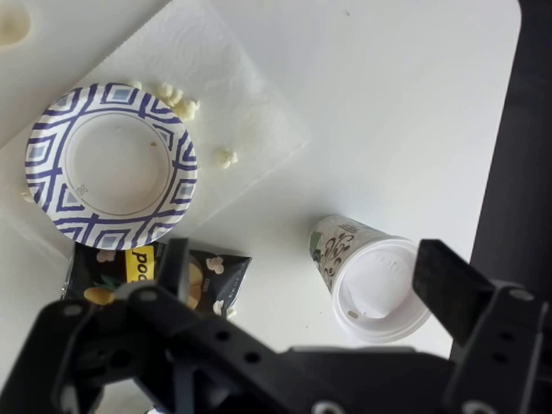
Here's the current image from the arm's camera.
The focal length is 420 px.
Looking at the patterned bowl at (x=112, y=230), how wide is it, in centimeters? 14.6 cm
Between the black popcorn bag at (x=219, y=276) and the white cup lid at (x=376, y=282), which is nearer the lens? the white cup lid
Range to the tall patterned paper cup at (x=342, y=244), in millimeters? 372 mm
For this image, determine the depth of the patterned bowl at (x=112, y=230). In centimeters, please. 40.3 cm
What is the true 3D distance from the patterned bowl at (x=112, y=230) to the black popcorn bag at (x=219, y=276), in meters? 0.113 m
